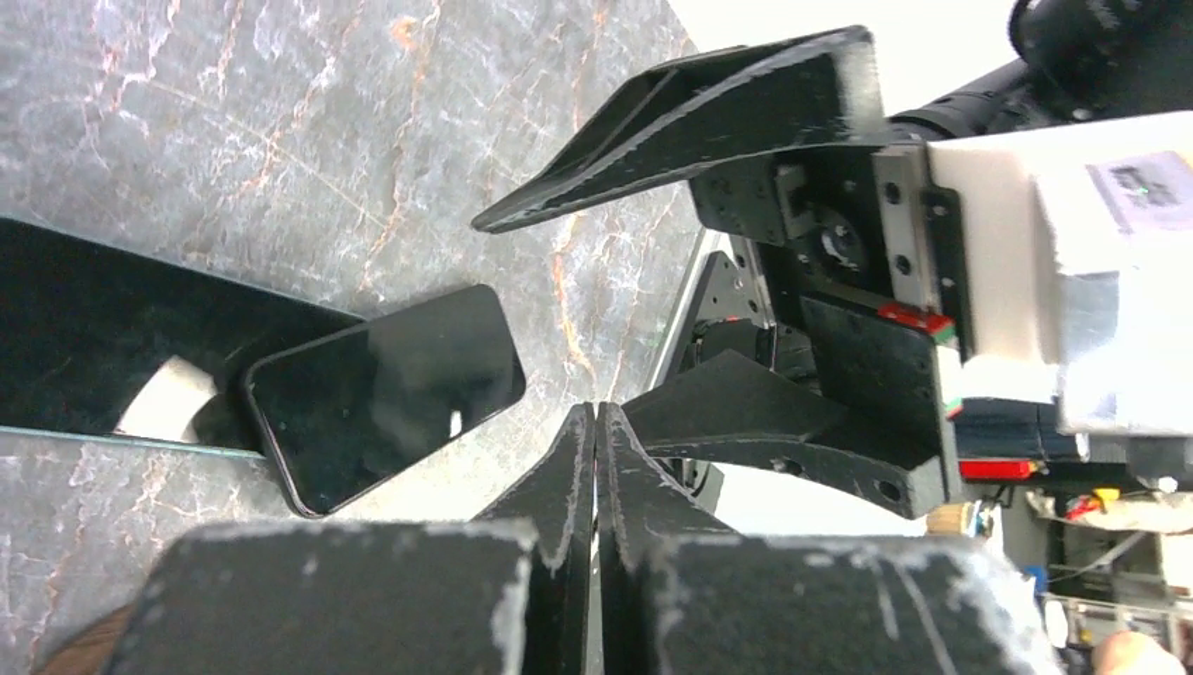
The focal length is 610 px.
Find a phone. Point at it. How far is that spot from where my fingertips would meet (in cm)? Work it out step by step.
Where the fingertips would meet: pixel (598, 415), depth ~ 14.9 cm
Phone: pixel (366, 397), depth ~ 28.5 cm
Forward = object depth - fingertip depth = 28.5 - 14.9 = 13.6 cm
Right of the fingertips ~ -11.0 cm
Down from the fingertips ~ 0.9 cm
Distance = sqrt(forward**2 + right**2 + down**2) = sqrt(13.6**2 + (-11.0)**2 + 0.9**2) = 17.5 cm
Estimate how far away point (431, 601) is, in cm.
3.6
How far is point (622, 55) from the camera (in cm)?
47.7
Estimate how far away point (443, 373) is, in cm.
31.5
